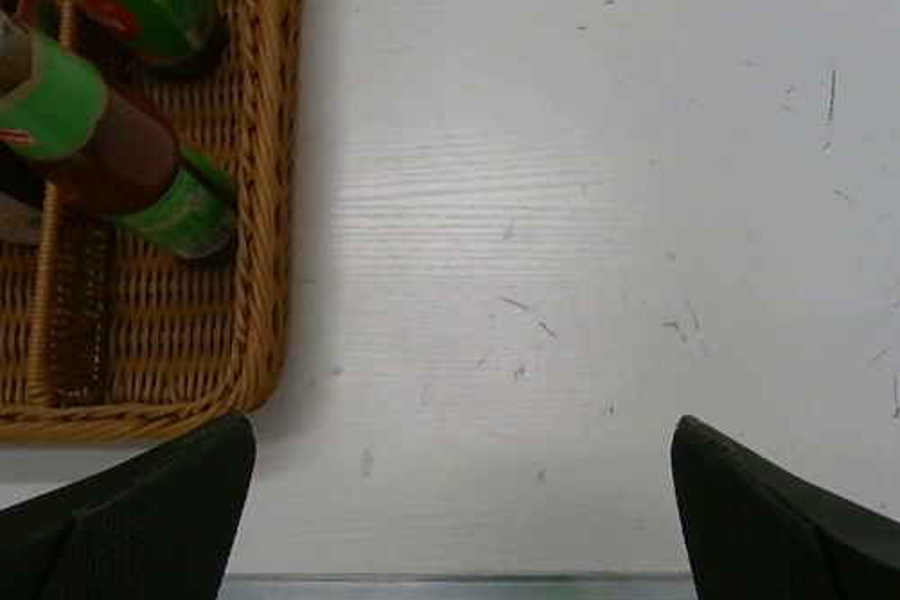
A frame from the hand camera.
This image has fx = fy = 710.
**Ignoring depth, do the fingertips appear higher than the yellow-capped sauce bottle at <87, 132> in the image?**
No.

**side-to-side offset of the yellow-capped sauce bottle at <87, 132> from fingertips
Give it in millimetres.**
139 millimetres left to line up with the yellow-capped sauce bottle at <87, 132>.

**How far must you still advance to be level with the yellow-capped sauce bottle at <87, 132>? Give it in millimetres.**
Looks like 137 millimetres.

